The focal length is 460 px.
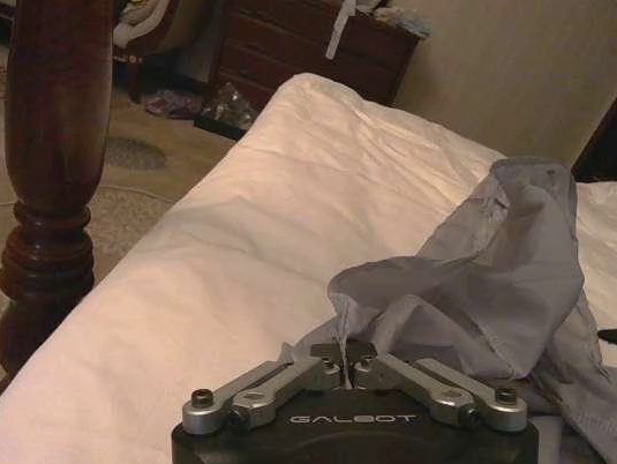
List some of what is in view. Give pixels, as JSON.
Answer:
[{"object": "grey fabric", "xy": [497, 262]}]

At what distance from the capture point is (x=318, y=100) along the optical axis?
1.188 m

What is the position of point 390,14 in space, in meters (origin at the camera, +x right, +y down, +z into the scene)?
(0.502, -1.331, 2.800)

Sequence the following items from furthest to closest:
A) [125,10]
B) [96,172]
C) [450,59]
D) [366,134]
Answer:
[450,59] → [125,10] → [366,134] → [96,172]

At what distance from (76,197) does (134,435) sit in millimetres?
369

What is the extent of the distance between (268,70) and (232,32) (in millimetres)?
306

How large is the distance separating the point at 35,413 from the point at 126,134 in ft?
7.467

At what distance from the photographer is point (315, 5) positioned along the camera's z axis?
273.6 cm

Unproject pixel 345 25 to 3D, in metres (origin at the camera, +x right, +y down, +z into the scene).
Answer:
(0.224, -1.246, 2.773)

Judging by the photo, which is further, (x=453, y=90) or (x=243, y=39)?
(x=453, y=90)

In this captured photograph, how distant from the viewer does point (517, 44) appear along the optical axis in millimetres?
3231

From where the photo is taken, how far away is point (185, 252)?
0.376 m

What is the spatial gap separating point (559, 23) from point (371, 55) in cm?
144.3

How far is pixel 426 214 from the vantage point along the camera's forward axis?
2.051 ft

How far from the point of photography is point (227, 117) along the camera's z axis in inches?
111.99

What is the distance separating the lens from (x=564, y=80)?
130.33 inches

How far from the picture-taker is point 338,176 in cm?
65.1

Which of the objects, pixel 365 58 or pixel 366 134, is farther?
pixel 365 58
